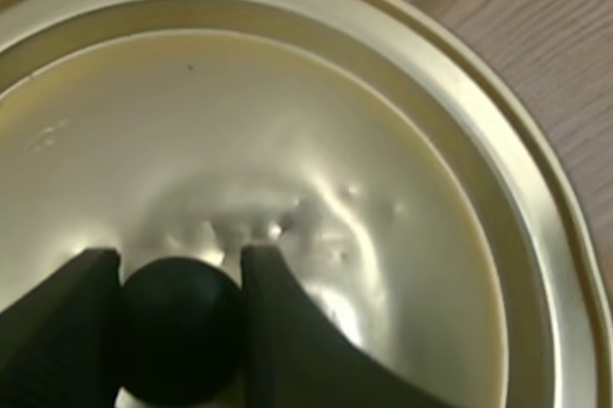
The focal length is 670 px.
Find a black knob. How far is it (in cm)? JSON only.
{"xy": [181, 340], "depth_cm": 11.4}
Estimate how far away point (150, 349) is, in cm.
11.4
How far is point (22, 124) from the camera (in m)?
0.147
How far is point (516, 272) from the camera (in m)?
0.147
